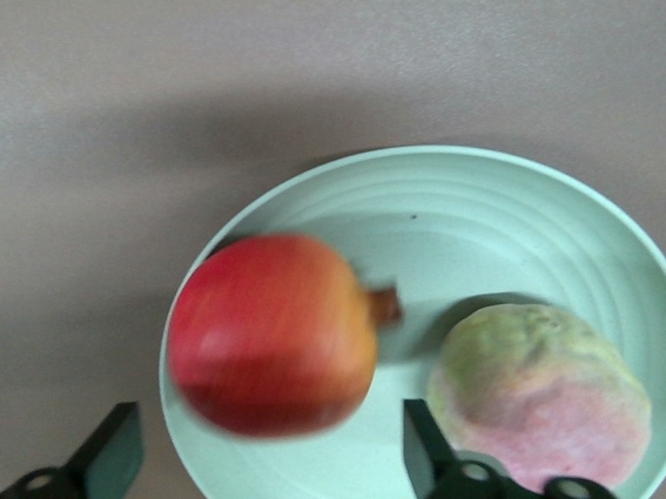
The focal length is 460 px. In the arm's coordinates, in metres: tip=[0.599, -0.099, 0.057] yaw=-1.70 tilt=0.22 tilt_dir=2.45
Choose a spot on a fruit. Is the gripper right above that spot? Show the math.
Fruit: at (271, 339)
Going straight down, the gripper lands at: (273, 407)
Error right in the image ≈ -0.001 m
Error up in the image ≈ 0.026 m
Image right, in the arm's axes = (cos(yaw), sin(yaw)) = (cos(-1.70), sin(-1.70)) = (-0.129, -0.992)
Image up, in the arm's axes = (-sin(yaw), cos(yaw)) = (0.992, -0.129)
Move = error right × image right + error up × image up = -0.001 × (-0.129, -0.992) + 0.026 × (0.992, -0.129) = (0.026, -0.002) m
New position = tip + move = (0.599, -0.099) + (0.026, -0.002) = (0.625, -0.101) m
Distance to move = √(0.026² + (-0.002)²) = 0.026 m
Lined up (within 0.02 m)? 0.026 ≥ 0.02, so no
